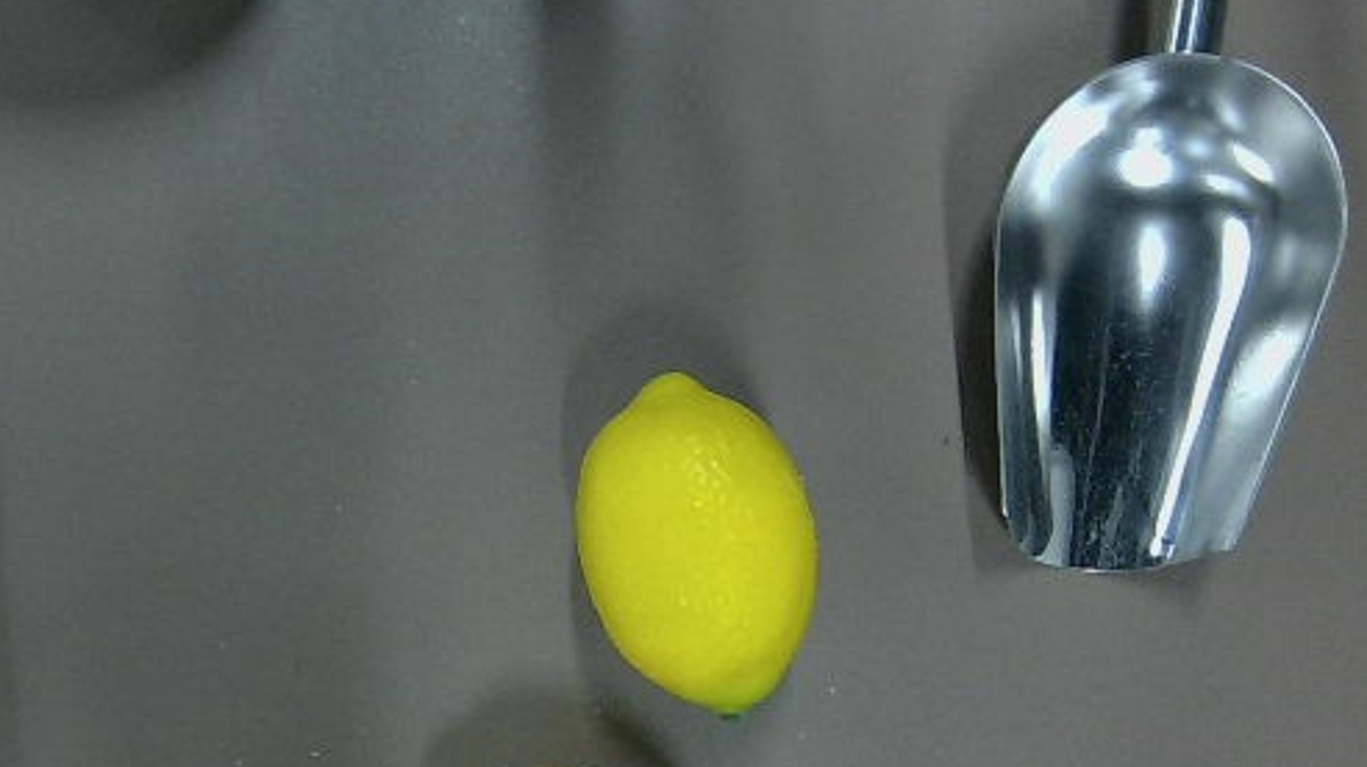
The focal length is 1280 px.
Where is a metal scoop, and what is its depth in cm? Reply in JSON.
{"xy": [1162, 318], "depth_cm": 37.1}
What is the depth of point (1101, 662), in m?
0.39
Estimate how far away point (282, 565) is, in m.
0.39
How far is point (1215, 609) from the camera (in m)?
0.39
